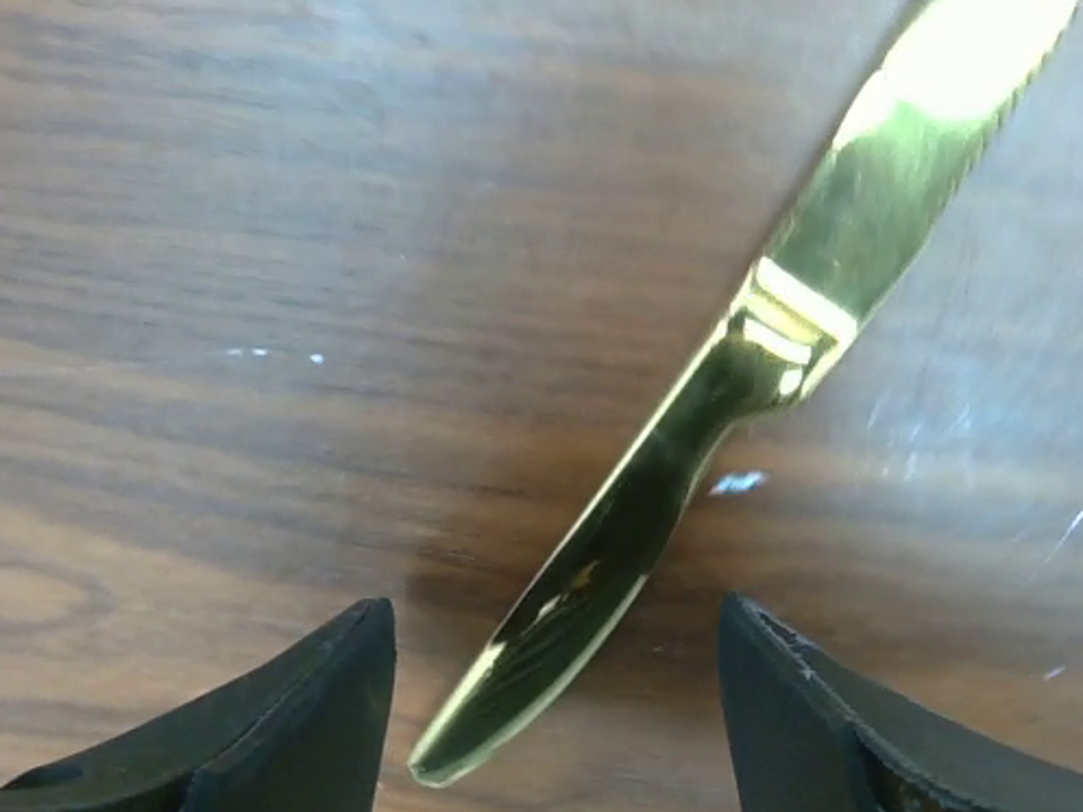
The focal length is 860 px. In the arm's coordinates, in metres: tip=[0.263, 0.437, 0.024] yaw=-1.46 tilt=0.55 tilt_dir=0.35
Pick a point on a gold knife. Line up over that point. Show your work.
Gold knife: pixel (977, 40)
Going straight down, the gripper lands at: (558, 606)
Gap right in the picture: about 0.058 m
Gap up in the picture: about 0.089 m
Picture right, in the arm's axes = (cos(yaw), sin(yaw)) = (cos(-1.46), sin(-1.46)) = (0.111, -0.994)
Picture up, in the arm's axes = (-sin(yaw), cos(yaw)) = (0.994, 0.111)
Move = gap right * picture right + gap up * picture up = 0.058 * (0.111, -0.994) + 0.089 * (0.994, 0.111) = (0.095, -0.048) m
Goal = tip + move = (0.263, 0.437) + (0.095, -0.048) = (0.358, 0.389) m
Distance to move = sqrt(0.095^2 + (-0.048)^2) = 0.106 m
Already lined up (within 0.02 m)? 0.106 >= 0.02, so no
